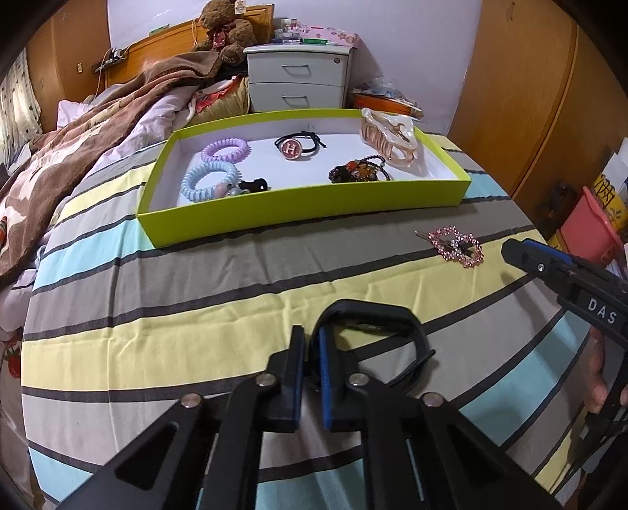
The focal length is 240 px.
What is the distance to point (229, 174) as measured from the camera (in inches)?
7.36

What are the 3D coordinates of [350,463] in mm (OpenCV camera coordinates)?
(20, 95, 89)

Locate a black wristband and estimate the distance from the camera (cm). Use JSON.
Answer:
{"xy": [369, 334], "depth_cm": 13.0}

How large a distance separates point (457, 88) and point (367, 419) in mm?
1530

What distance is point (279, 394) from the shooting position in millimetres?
74

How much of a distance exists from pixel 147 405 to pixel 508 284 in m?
0.271

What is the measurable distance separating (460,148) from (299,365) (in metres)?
1.289

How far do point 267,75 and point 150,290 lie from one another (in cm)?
95.2

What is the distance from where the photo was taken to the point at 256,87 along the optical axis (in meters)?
0.746

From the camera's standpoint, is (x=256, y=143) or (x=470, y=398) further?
(x=256, y=143)

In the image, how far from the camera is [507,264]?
164 mm

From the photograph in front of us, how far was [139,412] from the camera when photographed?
0.092m

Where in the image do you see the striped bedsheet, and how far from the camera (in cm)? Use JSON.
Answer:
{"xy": [156, 325], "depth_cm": 12.2}

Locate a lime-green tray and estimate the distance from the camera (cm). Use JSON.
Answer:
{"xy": [298, 212], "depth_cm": 16.3}

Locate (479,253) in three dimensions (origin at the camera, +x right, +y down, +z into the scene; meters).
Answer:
(0.135, -0.013, 0.159)

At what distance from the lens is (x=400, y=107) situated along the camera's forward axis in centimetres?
90.1

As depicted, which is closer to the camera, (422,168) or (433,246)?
(433,246)

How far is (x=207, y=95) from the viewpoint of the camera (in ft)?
2.172

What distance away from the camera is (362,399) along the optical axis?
0.233ft

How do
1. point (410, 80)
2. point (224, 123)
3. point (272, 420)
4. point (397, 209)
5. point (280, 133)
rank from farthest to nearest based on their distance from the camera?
1. point (410, 80)
2. point (280, 133)
3. point (224, 123)
4. point (397, 209)
5. point (272, 420)
